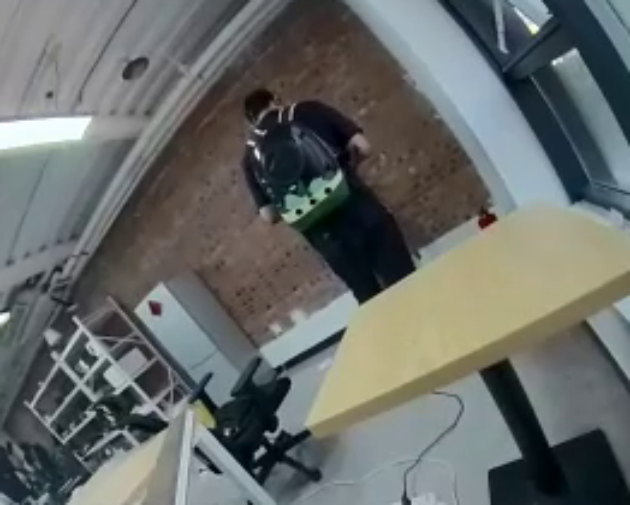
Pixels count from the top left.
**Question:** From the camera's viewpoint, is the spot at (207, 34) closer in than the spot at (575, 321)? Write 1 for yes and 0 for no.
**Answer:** 0

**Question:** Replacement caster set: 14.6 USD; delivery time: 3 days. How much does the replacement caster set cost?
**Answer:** The replacement caster set costs 14.6 USD.

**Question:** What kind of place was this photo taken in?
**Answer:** It is an indoor workshop or office space with a brick wall and a grey floor.

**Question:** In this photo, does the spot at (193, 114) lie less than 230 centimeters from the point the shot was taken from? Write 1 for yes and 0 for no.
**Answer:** 0

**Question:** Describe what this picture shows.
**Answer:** A tilted view of a workspace shows a person in dark clothes seen from behind wearing a black and green backpack, with light wooden tables, an office chair, a grey cabinet and white shelving around.

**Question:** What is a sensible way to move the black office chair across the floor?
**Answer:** Roll it gently on its casters.

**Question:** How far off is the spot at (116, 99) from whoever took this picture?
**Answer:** 298 centimeters

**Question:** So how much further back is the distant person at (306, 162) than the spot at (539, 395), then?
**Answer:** 34 centimeters

